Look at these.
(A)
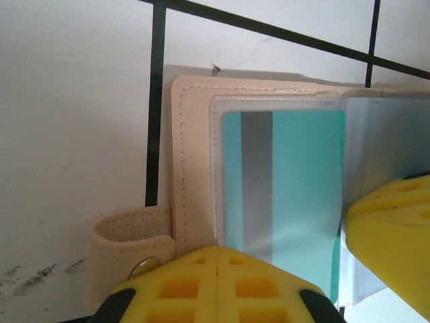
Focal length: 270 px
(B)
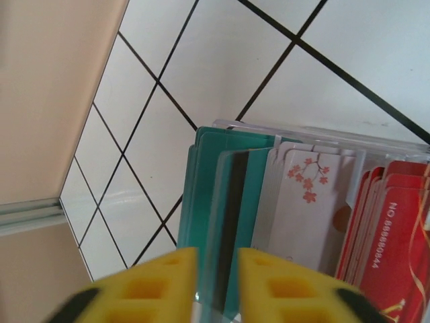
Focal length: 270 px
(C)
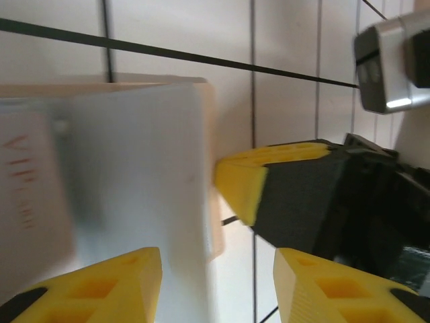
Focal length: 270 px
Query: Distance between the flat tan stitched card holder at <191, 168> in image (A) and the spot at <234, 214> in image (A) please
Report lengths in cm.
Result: Approximately 2.3 cm
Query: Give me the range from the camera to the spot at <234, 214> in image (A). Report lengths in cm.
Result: Approximately 9.2 cm
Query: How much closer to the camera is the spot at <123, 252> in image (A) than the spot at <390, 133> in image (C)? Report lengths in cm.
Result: 38.6 cm
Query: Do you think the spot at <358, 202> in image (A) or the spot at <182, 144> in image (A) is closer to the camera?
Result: The spot at <182, 144> in image (A)
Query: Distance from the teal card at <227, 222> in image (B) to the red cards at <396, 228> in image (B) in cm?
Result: Approximately 6.6 cm
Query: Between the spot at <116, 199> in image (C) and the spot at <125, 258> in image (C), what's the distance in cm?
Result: Approximately 3.6 cm
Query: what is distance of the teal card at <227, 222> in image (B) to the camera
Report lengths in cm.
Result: Approximately 11.8 cm
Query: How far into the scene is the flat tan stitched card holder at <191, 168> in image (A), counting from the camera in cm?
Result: Approximately 8.5 cm
